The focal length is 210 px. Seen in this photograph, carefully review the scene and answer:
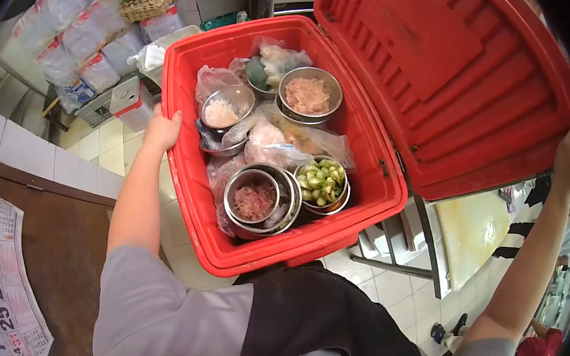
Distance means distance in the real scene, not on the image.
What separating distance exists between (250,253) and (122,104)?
4.248 ft

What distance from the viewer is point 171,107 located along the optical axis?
0.43 metres

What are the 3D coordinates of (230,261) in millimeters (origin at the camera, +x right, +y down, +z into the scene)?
(-103, 158, 372)

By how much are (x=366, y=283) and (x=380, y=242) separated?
464mm

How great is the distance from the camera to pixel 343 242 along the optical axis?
0.41m

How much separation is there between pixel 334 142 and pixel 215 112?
37.9 centimetres

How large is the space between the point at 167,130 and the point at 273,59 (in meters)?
0.40

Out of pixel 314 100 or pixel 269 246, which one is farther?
pixel 314 100

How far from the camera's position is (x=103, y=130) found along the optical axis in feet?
3.96

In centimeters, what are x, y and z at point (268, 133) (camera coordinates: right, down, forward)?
(-4.2, -11.9, 55.7)

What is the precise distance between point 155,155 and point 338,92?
488 mm

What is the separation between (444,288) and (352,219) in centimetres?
43.1

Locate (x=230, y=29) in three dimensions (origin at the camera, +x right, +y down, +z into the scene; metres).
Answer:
(-0.153, -0.444, 0.497)

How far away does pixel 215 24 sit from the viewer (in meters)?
1.06

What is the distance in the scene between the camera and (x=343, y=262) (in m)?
1.26

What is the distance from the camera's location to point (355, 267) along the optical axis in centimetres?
126.5

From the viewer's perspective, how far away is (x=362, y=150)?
1.760 feet

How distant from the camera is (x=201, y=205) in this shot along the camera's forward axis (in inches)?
16.87

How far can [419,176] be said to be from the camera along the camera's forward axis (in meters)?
0.42
